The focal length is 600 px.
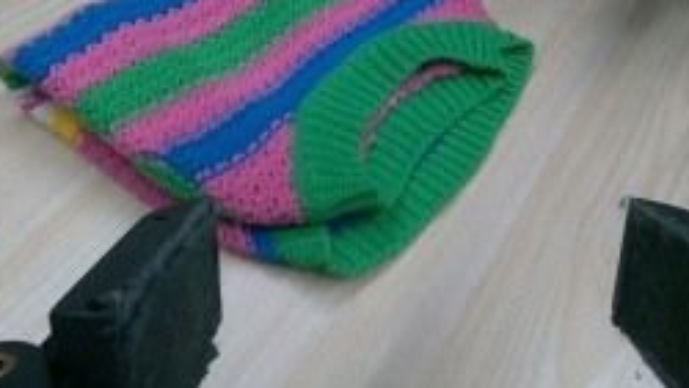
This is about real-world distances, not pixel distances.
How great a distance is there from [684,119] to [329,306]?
175mm

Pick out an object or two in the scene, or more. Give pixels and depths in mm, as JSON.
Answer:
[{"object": "folded striped knit", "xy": [265, 61], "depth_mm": 212}]

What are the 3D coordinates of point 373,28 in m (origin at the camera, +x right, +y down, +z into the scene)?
(0.011, -0.064, 0.231)

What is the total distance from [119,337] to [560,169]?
0.187m

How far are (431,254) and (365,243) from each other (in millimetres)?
23

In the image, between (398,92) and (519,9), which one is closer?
(398,92)

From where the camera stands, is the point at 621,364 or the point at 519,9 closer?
the point at 621,364

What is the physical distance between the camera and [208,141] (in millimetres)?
180

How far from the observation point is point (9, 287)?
16.8 centimetres

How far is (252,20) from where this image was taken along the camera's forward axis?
0.715ft

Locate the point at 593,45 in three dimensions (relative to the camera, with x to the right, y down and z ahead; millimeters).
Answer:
(114, -68, 269)

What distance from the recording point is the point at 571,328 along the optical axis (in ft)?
0.589

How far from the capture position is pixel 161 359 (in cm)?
7.7

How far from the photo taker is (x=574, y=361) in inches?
6.82

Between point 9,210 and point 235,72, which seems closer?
point 9,210

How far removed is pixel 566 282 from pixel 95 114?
15.4cm

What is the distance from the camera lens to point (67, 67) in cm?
18.3

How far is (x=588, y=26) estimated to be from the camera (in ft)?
0.909
